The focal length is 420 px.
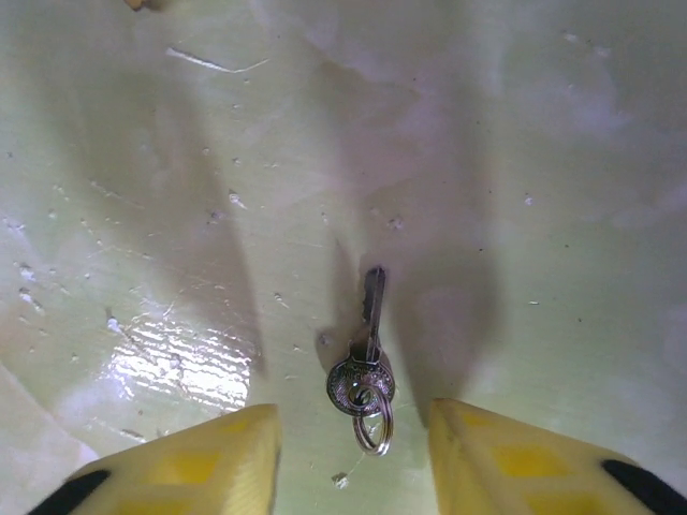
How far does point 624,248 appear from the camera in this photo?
88 mm

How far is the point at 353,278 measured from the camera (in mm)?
96

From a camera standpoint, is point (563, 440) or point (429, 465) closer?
point (563, 440)

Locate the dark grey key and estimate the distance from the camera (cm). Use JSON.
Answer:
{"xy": [366, 356], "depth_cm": 9.5}

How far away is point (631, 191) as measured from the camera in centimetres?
8.8

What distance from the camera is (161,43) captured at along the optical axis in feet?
0.328

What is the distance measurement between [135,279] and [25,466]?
0.060 meters

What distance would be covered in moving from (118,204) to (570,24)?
11.1 cm

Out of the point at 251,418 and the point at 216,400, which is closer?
the point at 251,418

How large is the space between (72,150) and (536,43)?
0.369ft

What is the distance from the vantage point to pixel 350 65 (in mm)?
94

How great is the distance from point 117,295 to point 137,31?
0.065 m

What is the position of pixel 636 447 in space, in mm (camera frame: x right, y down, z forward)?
(63, 41, 90)

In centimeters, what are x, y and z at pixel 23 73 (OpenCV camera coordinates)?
(-8.2, -4.7, 10.5)

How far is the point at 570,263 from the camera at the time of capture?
0.295 ft

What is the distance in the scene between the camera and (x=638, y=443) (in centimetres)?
9.0

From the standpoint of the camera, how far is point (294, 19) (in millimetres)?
95
